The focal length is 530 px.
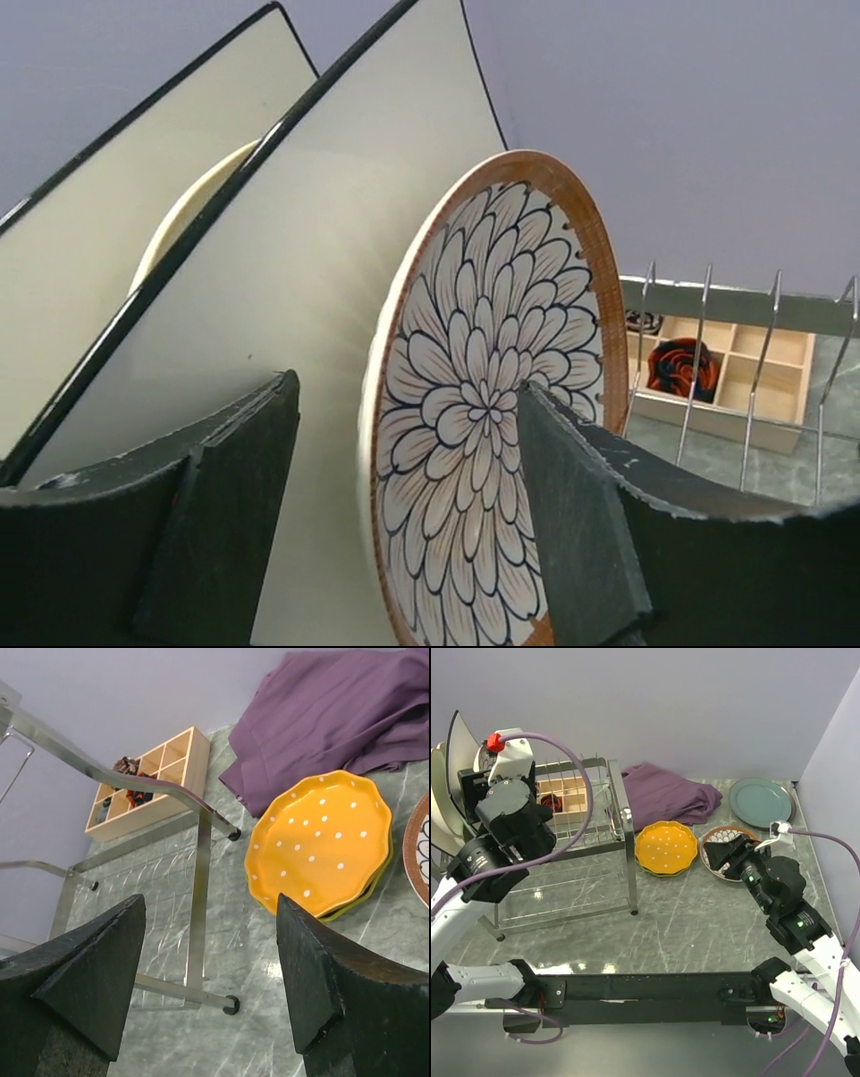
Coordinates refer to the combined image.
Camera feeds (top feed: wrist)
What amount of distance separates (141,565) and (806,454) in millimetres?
664

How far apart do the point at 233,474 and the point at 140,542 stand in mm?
32

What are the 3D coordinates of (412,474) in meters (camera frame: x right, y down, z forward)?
(-0.006, 0.054, 0.192)

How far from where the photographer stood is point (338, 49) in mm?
454

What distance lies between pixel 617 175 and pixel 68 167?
63.3 centimetres

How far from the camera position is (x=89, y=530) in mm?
59

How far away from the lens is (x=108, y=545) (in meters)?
0.062

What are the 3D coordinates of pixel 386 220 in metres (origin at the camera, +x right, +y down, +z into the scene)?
(-0.014, -0.035, 0.175)

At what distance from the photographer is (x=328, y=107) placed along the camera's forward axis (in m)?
0.151

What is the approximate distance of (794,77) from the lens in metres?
0.481

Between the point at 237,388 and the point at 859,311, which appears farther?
the point at 859,311

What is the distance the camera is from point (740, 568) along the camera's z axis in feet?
0.156

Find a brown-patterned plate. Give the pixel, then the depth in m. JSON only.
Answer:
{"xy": [490, 404], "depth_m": 0.232}

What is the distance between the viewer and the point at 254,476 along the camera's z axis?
113 millimetres

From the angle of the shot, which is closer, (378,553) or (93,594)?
(93,594)

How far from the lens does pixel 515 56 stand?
63.7 centimetres

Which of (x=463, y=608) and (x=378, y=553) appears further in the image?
(x=463, y=608)

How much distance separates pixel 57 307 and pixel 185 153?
77 mm
